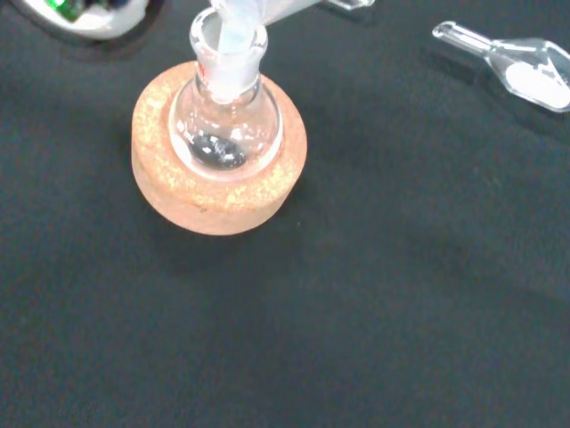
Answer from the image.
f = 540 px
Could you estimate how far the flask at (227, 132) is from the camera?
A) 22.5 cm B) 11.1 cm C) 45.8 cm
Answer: A) 22.5 cm
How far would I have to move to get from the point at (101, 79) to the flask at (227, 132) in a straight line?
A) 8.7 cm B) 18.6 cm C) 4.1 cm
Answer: A) 8.7 cm
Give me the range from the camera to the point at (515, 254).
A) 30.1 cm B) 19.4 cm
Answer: A) 30.1 cm
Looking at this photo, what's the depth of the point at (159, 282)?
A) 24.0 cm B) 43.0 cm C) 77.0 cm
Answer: A) 24.0 cm
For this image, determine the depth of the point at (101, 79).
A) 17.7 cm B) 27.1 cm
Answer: B) 27.1 cm
